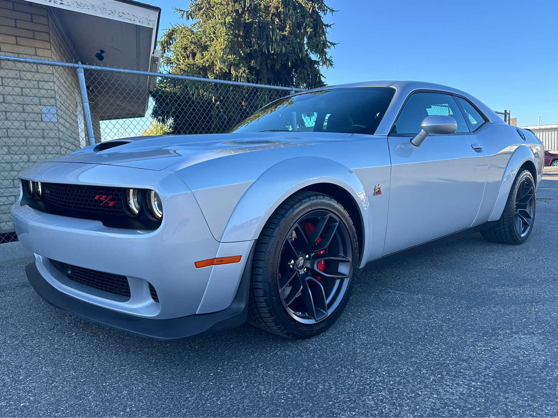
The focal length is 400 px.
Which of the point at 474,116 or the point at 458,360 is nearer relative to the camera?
the point at 458,360

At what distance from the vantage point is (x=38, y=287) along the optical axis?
2.12m

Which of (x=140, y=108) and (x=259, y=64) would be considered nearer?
(x=140, y=108)

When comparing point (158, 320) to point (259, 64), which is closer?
point (158, 320)

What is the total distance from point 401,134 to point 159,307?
1.87 m

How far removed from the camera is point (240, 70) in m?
16.1

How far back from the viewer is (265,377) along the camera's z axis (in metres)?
1.71

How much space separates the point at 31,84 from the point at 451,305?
244 inches

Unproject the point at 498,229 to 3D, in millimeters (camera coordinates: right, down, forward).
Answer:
(2071, 196, 3801)

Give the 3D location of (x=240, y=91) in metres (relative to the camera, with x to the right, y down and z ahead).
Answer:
(-1.21, -3.70, 12.70)

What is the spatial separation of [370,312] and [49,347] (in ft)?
5.65

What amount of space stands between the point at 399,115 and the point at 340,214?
1.01 meters

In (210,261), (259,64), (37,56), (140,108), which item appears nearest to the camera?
(210,261)

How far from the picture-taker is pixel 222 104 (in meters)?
13.9

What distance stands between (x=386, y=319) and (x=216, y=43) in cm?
1648

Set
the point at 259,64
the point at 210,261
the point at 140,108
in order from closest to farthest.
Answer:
the point at 210,261 < the point at 140,108 < the point at 259,64

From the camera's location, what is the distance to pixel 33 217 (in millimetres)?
2029

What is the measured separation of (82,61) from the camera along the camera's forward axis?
908 cm

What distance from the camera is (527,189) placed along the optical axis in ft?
13.0

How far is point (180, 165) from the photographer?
167 centimetres

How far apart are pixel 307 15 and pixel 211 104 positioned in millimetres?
6589

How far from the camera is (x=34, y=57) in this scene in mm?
5859

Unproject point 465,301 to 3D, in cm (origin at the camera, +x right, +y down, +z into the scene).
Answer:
(115, 58, 249)
